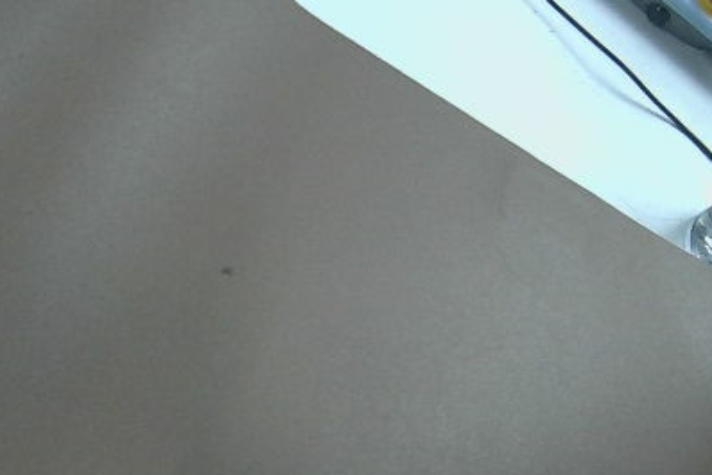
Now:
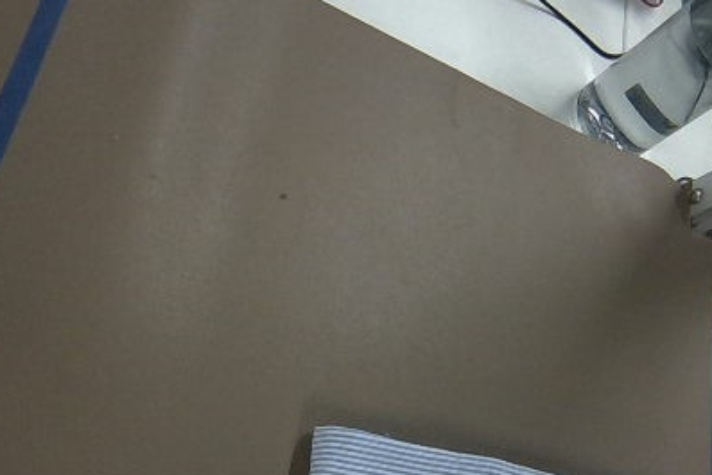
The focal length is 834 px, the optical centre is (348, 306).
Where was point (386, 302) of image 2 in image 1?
[352, 439]
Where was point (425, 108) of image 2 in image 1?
[463, 186]
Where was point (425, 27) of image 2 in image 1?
[506, 115]
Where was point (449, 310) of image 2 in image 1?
[448, 466]
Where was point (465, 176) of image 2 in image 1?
[505, 282]
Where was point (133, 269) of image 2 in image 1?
out of view
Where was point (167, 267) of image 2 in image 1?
[21, 340]
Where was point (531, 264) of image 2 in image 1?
[587, 417]
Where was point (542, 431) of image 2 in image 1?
out of view
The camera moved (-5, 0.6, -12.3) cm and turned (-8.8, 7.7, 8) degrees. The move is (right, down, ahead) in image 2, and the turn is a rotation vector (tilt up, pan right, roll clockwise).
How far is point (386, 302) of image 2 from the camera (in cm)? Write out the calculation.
Same point in image 1: (352, 439)
Lens distortion: small
With the camera's turn undone = (352, 439) rotated by (8.8, -7.7, -8) degrees = (250, 316)
Parallax in x = 250 − 386 = -136 px
Pixels from centre = 250 − 348 = -98 px
Depth = (focal length × move right − pixels from centre × move ahead) ÷ parallax = (834 × (-5) − (-98) × (-12.3)) ÷ (-136) = (-4170 − 1205.4) ÷ (-136) = -5375.4 ÷ (-136) = 39.5 cm
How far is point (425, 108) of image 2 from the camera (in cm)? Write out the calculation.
Same point in image 1: (463, 186)
Lens distortion: small
With the camera's turn undone = (463, 186) rotated by (8.8, -7.7, -8) degrees = (325, 45)
Parallax in x = 325 − 425 = -100 px
Pixels from centre = 325 − 348 = -23 px
Depth = (focal length × move right − pixels from centre × move ahead) ÷ parallax = (834 × (-5) − (-23) × (-12.3)) ÷ (-100) = (-4170 − 282.9) ÷ (-100) = -4452.9 ÷ (-100) = 44.5 cm
